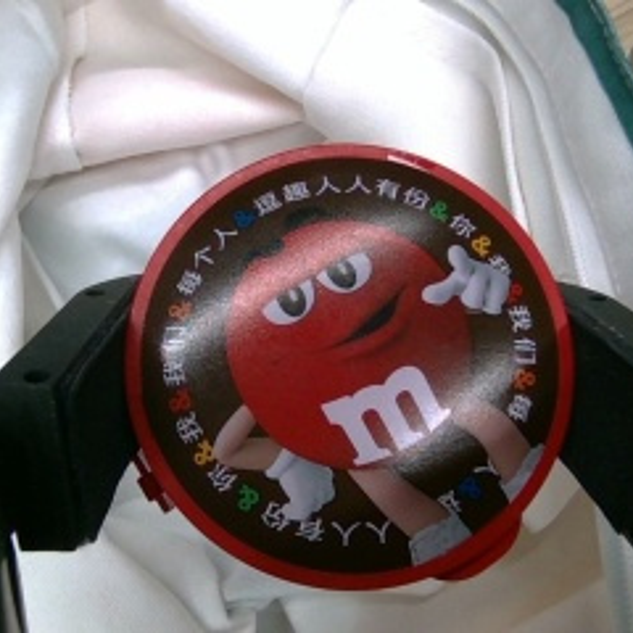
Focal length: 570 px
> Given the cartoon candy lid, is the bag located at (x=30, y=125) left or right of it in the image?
Left.
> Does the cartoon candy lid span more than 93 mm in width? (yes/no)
No.
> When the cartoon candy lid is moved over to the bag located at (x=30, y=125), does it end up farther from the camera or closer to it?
Farther.
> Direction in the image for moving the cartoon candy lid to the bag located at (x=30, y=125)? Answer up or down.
Up.
